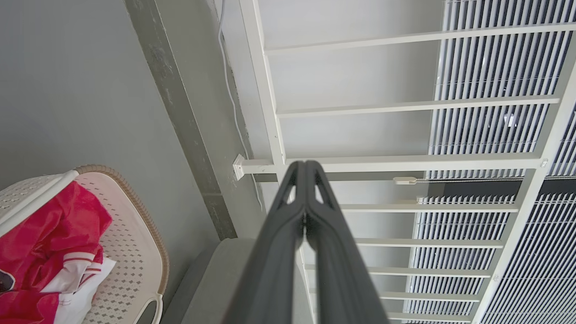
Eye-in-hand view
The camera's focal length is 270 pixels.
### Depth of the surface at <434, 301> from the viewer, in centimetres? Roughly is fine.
About 123 cm.

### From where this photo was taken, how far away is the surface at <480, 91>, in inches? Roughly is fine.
About 29 in.

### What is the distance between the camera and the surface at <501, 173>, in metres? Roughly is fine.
About 0.93 m.

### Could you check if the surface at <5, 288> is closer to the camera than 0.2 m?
No.

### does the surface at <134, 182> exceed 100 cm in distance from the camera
No.

